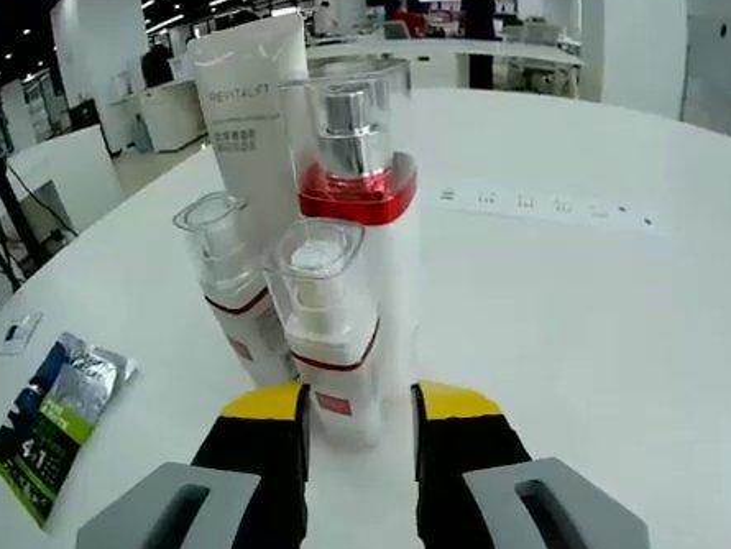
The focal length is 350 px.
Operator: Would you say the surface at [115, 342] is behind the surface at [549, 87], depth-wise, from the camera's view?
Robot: no
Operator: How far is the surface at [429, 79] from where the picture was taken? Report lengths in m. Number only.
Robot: 1.86
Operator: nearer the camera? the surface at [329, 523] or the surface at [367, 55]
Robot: surface at [329, 523]
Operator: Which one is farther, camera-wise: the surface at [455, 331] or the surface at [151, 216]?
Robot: surface at [151, 216]
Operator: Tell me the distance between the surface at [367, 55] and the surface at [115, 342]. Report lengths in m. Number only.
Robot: 2.33
